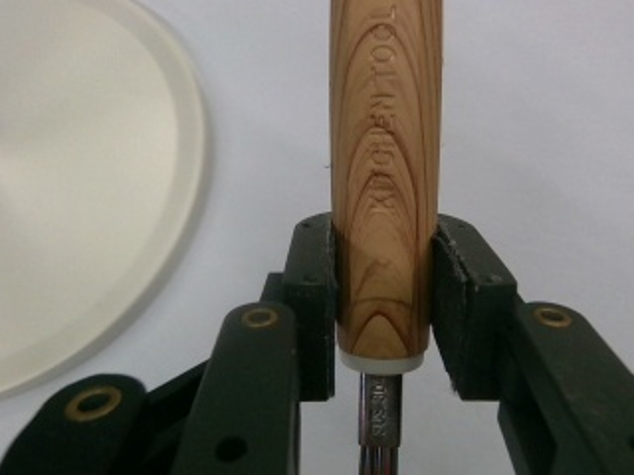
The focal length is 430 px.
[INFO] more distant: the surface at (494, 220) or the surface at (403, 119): The surface at (494, 220)
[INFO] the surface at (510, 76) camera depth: 20.4 cm
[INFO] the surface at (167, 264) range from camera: 18.6 cm
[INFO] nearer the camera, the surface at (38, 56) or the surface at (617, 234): The surface at (617, 234)
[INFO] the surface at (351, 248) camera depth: 9.2 cm
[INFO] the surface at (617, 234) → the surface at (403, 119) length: 14.9 cm
